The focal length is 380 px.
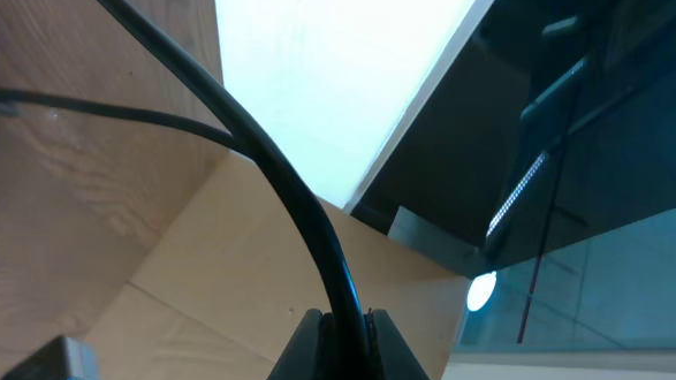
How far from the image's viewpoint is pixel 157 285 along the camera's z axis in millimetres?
885

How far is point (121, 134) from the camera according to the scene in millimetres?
561

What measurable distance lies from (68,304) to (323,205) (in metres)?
0.598

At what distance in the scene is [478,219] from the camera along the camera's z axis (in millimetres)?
1109

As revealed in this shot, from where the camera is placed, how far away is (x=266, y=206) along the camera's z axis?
1.009 m

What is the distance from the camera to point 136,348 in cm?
82.8

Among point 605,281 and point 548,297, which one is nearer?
point 605,281

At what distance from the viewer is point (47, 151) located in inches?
17.66

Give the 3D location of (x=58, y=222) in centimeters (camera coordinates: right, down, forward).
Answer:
(-39.7, 4.7, 53.4)

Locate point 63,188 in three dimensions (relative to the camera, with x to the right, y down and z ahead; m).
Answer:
(-0.368, -0.002, 0.507)

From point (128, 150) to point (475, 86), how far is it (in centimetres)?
72.4

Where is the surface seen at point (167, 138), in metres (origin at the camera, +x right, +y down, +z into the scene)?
(-0.316, -0.095, 0.701)

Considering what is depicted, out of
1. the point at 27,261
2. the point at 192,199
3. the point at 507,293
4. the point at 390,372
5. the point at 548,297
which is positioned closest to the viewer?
the point at 390,372

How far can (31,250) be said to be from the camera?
514 millimetres

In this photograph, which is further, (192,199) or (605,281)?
(605,281)

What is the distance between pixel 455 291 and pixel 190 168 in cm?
74.2

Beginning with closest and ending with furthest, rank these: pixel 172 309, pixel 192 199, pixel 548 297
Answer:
pixel 172 309
pixel 192 199
pixel 548 297

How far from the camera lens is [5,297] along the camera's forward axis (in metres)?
0.516

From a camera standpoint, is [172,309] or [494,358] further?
[494,358]

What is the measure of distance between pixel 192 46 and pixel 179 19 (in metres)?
0.067

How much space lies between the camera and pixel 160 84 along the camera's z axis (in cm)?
58.7

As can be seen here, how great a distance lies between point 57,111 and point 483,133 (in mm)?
871

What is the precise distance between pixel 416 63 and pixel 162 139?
0.464 meters
